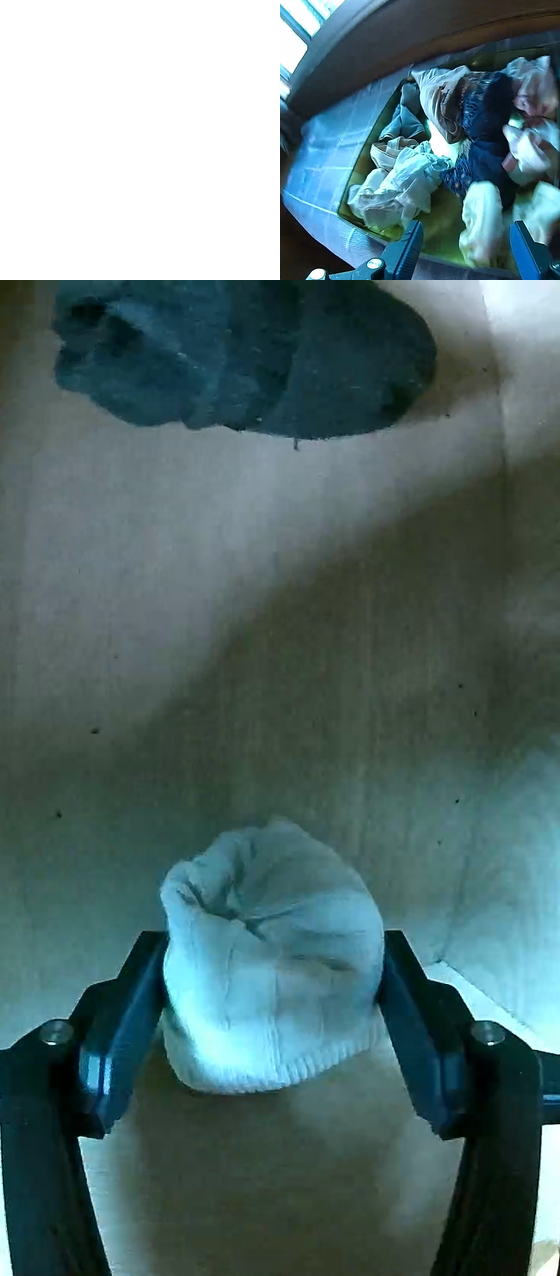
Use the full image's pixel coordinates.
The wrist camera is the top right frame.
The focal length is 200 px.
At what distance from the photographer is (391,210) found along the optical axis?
244 mm

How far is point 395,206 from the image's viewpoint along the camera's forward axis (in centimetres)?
24.1

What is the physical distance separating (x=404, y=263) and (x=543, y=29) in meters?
0.417

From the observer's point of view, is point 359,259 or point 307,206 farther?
point 307,206

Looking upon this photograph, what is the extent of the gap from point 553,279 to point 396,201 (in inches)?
8.09

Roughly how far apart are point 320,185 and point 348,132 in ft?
0.584

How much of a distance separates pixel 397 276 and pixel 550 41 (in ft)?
1.264

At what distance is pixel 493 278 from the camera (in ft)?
0.496

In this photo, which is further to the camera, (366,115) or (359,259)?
(366,115)

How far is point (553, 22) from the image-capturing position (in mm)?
270

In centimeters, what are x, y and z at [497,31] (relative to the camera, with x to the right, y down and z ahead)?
(14.0, -22.4, 34.4)

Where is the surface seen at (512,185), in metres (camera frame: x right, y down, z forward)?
(0.086, 0.042, 0.172)

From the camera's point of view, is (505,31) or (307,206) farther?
(307,206)

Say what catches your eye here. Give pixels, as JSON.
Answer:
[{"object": "box", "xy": [372, 139]}, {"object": "dark blue knit", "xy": [487, 126]}]

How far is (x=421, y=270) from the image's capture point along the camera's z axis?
20.6 cm

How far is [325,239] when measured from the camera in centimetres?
40.2

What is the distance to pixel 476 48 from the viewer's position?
0.387m

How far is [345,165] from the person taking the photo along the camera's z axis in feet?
1.624
